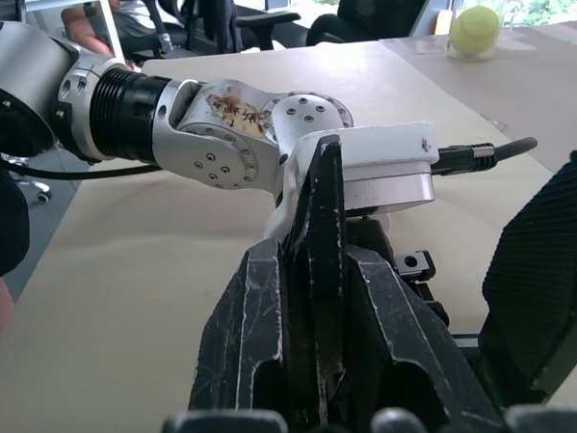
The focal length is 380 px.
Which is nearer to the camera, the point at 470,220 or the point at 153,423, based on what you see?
the point at 153,423

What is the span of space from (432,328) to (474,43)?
581 mm

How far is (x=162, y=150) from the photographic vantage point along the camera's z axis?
22.3 centimetres

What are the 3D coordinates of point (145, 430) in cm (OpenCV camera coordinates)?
(-6.1, 9.2, 15.7)

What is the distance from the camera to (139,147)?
22.7 cm

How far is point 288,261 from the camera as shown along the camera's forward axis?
81 millimetres

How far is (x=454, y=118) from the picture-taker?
0.391 metres

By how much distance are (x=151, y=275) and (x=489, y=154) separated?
0.197 metres

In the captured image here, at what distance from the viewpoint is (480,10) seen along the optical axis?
50.2cm

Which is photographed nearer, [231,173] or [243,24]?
[231,173]

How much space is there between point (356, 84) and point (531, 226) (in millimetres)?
427

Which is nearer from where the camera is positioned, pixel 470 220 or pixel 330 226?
pixel 330 226

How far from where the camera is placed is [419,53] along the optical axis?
0.572 metres

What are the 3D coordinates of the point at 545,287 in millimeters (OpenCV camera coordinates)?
(58, 16, 84)

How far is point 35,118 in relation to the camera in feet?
0.700

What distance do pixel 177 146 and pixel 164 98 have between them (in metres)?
0.029

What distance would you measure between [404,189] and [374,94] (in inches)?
14.37

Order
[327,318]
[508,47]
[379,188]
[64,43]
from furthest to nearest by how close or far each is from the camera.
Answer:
1. [508,47]
2. [64,43]
3. [379,188]
4. [327,318]

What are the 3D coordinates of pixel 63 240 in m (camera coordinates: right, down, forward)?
(-0.162, 0.017, 0.263)

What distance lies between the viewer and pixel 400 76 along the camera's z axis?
1.623 feet

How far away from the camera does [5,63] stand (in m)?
0.203

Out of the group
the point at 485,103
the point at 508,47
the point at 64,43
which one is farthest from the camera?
the point at 508,47

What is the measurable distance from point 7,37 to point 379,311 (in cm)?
26.0
